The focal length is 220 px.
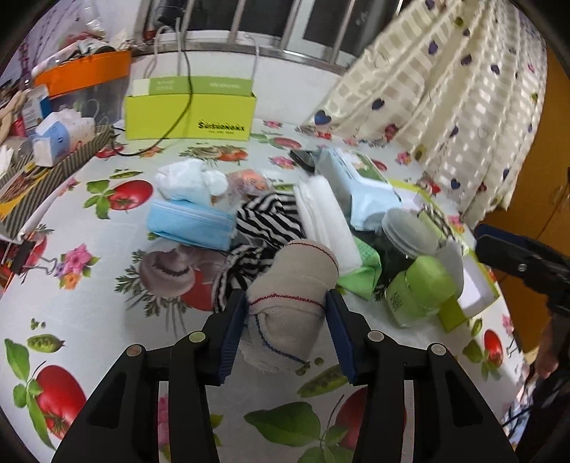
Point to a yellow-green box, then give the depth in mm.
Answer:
(189, 114), 344 mm

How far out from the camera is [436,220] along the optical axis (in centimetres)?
30.1

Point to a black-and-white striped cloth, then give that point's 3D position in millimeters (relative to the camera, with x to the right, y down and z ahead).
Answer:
[264,217], at (-18, -20, 200)

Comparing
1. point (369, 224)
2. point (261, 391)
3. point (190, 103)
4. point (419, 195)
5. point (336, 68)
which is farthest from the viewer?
point (336, 68)

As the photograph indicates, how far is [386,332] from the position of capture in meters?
0.177

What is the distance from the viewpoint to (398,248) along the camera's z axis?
0.191m

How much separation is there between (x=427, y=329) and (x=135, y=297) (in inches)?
11.27

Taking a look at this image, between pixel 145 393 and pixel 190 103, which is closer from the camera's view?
pixel 145 393

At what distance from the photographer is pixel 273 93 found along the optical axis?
50.2 cm

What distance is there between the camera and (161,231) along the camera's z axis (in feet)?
0.605

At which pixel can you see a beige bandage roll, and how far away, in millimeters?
(289, 285), 110 millimeters

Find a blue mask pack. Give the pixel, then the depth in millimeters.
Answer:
[189,223], 187 millimeters

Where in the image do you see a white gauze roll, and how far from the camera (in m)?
[321,217], 0.204 m

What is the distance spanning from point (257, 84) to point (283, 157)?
284 millimetres

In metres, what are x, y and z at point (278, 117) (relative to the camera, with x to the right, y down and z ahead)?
(-0.013, -0.346, 0.554)

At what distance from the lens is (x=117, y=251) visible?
16.8 cm

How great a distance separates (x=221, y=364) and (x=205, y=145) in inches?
15.31

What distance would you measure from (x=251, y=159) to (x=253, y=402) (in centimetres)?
34.7

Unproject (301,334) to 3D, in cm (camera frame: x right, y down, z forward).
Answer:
(0.9, 4.7, 10.2)

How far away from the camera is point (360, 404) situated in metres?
0.125

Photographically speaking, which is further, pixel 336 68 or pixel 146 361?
pixel 336 68

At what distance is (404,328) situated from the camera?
183mm
